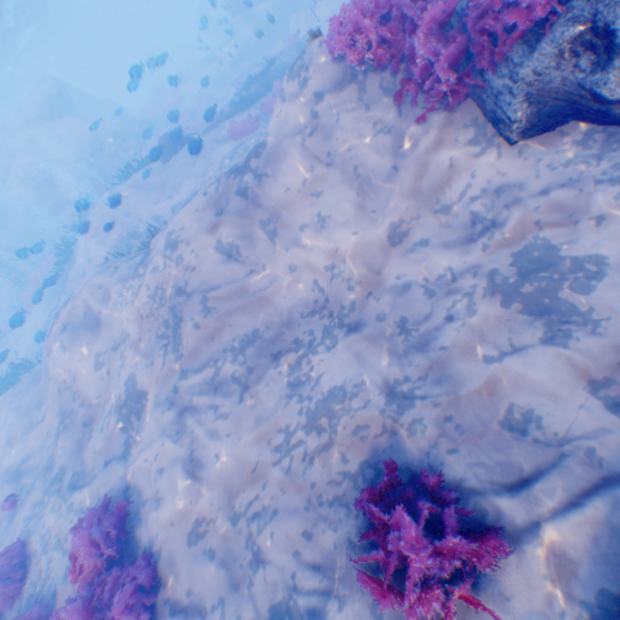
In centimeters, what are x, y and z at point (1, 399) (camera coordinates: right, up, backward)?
(-1066, -309, -1486)

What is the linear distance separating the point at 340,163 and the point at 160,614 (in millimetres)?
7383

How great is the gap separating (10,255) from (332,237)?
3837cm

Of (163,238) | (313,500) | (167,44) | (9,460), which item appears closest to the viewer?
(313,500)

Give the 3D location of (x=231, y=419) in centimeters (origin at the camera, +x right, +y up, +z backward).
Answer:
(-122, -171, -661)

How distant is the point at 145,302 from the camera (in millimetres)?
8670

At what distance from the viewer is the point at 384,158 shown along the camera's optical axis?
21.9 feet

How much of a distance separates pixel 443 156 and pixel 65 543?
9.75 metres

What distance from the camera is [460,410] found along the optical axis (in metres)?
4.74

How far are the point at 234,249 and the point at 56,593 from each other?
22.5 ft

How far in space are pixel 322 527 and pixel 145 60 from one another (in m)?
60.2

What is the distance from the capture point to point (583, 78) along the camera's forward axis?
4.68 metres

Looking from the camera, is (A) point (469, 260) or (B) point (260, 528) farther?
(A) point (469, 260)

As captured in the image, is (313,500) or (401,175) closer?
(313,500)

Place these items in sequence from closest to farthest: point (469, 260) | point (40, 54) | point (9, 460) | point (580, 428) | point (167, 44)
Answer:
point (580, 428) < point (469, 260) < point (9, 460) < point (40, 54) < point (167, 44)

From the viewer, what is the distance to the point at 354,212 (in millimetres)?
6775

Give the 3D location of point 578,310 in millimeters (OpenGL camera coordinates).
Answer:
(3113, -1, -4671)

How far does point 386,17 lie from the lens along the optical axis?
7041mm

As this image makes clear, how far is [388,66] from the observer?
6.65 metres

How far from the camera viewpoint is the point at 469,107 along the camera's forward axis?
6138mm

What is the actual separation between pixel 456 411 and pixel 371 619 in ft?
7.56

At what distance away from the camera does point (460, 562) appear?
3.80 m

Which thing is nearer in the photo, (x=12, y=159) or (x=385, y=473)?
(x=385, y=473)
